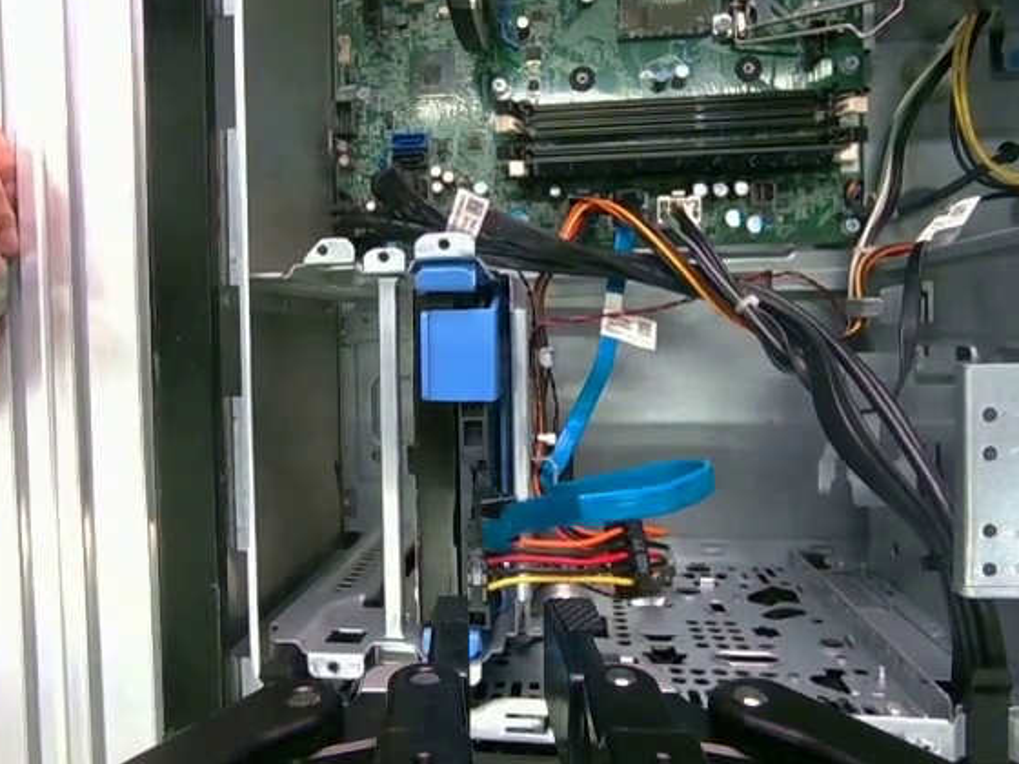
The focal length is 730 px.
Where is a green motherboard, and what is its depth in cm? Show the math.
Pixel: (603, 6)
Endpoints: (337, 76), (865, 76)
Apparent span = 865 - 337 = 528 px
Real span ≈ 24.5 cm
Depth = focal length · real span / apparent span = 730 · 24.5 / 528 = 33.9 cm
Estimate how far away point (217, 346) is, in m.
0.203
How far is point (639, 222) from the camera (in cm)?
29.2
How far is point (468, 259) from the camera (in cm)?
20.7
